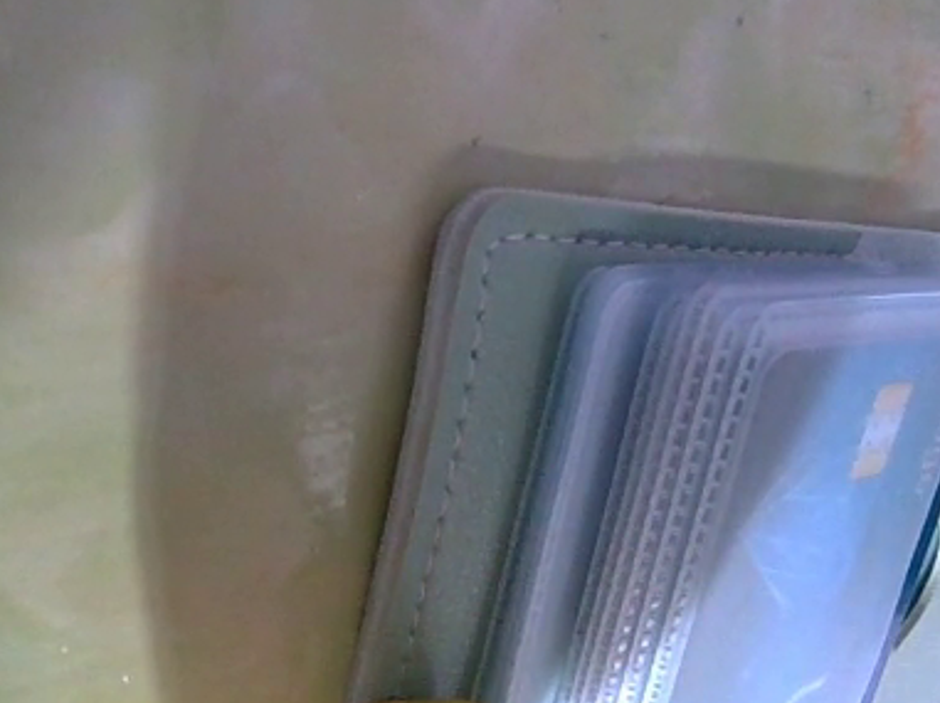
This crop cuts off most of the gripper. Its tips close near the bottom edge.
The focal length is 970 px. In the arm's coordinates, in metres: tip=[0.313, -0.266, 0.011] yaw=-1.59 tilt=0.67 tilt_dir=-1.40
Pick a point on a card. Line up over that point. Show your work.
Card: pixel (827, 541)
Spot straight below the gripper: (418, 691)
Offset right in the image ≈ 0.048 m
Offset up in the image ≈ 0.006 m
Image right, in the arm's axes = (cos(yaw), sin(yaw)) = (cos(-1.59), sin(-1.59)) = (-0.019, -1.000)
Image up, in the arm's axes = (-sin(yaw), cos(yaw)) = (1.000, -0.019)
Move = offset right × image right + offset up × image up = 0.048 × (-0.019, -1.000) + 0.006 × (1.000, -0.019) = (0.005, -0.048) m
Target = tip + move = (0.313, -0.266) + (0.005, -0.048) = (0.318, -0.314) m
Distance to move = √(0.005² + (-0.048)²) = 0.048 m
Lined up already (within 0.02 m)? 0.048 ≥ 0.02, so no
